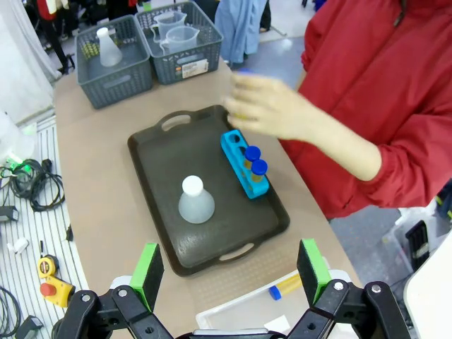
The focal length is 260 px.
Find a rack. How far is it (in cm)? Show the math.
Pixel: (233, 145)
Opposite edges: (227, 132), (261, 195)
Span in pixels = sqrt((261 - 227)^2 + (195 - 132)^2) = 72 px
Real span: about 17.4 cm
Distance = focal length * real span / span in pixels = 260 * 17.4 / 72 = 62.8 cm
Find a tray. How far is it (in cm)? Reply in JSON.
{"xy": [159, 183], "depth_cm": 61.9}
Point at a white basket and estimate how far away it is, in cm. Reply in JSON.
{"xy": [233, 311], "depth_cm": 50.6}
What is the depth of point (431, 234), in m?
1.27
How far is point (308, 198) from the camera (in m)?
0.62
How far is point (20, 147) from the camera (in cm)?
71.2
